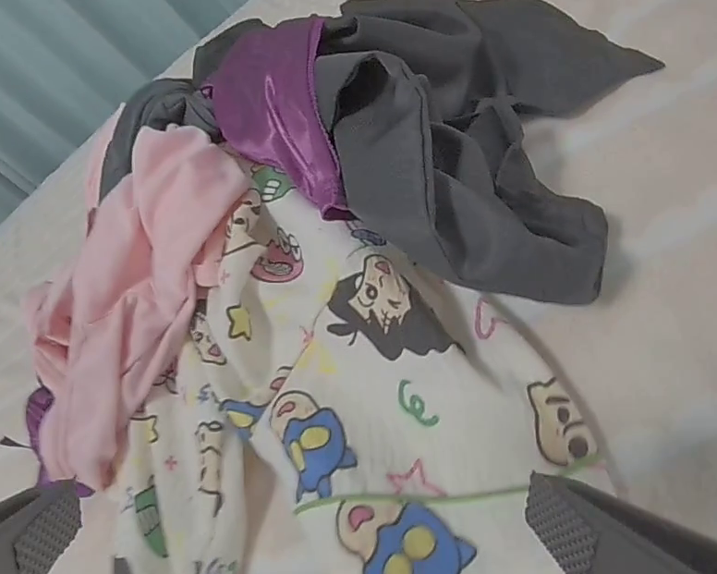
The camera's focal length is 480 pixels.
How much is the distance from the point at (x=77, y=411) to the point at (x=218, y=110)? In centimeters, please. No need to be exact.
That's roughly 23 centimeters.
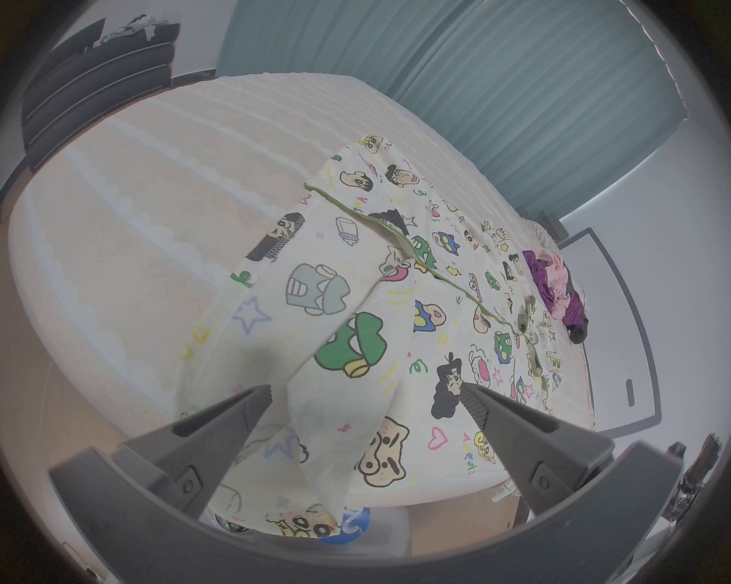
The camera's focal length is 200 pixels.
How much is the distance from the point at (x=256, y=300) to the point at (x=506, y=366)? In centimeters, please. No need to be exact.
That's roughly 31 centimeters.
